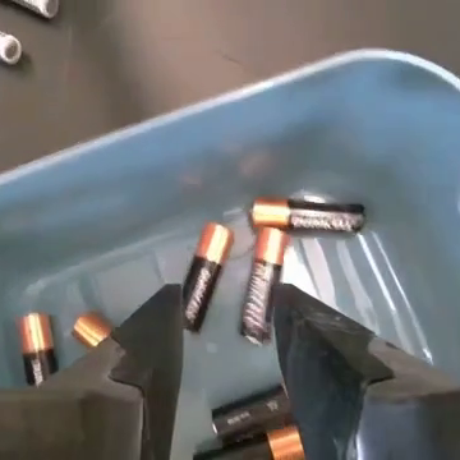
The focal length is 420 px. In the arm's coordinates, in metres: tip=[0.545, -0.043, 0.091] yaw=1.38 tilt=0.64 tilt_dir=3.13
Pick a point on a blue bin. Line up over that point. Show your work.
Blue bin: pixel (60, 240)
Going straight down, the gripper lands at: (232, 323)
Error right in the image ≈ -0.076 m
Error up in the image ≈ 0.035 m
Image right, in the arm's axes = (cos(yaw), sin(yaw)) = (cos(1.38), sin(1.38)) = (0.190, 0.982)
Image up, in the arm's axes = (-sin(yaw), cos(yaw)) = (-0.982, 0.190)
Move = error right × image right + error up × image up = -0.076 × (0.190, 0.982) + 0.035 × (-0.982, 0.190) = (-0.049, -0.068) m
Target = tip + move = (0.545, -0.043) + (-0.049, -0.068) = (0.496, -0.111) m
Distance to move = √((-0.049)² + (-0.068)²) = 0.084 m
Lined up before the move (within 0.02 m)? 0.084 ≥ 0.02, so no
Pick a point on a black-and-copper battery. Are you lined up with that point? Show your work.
Black-and-copper battery: pixel (214, 247)
Going straight down, the gripper lands at: (232, 323)
Error right in the image ≈ -0.007 m
Error up in the image ≈ 0.032 m
Image right, in the arm's axes = (cos(yaw), sin(yaw)) = (cos(1.38), sin(1.38)) = (0.190, 0.982)
Image up, in the arm's axes = (-sin(yaw), cos(yaw)) = (-0.982, 0.190)
Move = error right × image right + error up × image up = -0.007 × (0.190, 0.982) + 0.032 × (-0.982, 0.190) = (-0.033, -0.001) m
Target = tip + move = (0.545, -0.043) + (-0.033, -0.001) = (0.512, -0.044) m
Distance to move = √((-0.033)² + (-0.001)²) = 0.033 m
Lined up (within 0.02 m)? 0.033 ≥ 0.02, so no
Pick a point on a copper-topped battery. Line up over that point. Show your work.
Copper-topped battery: pixel (92, 327)
Going straight down, the gripper lands at: (232, 323)
Error right in the image ≈ -0.062 m
Error up in the image ≈ -0.003 m
Image right, in the arm's axes = (cos(yaw), sin(yaw)) = (cos(1.38), sin(1.38)) = (0.190, 0.982)
Image up, in the arm's axes = (-sin(yaw), cos(yaw)) = (-0.982, 0.190)
Move = error right × image right + error up × image up = -0.062 × (0.190, 0.982) + (-0.003) × (-0.982, 0.190) = (-0.009, -0.061) m
Target = tip + move = (0.545, -0.043) + (-0.009, -0.061) = (0.536, -0.104) m
Distance to move = √((-0.009)² + (-0.061)²) = 0.062 m
Lined up before the move (within 0.02 m)? 0.062 ≥ 0.02, so no
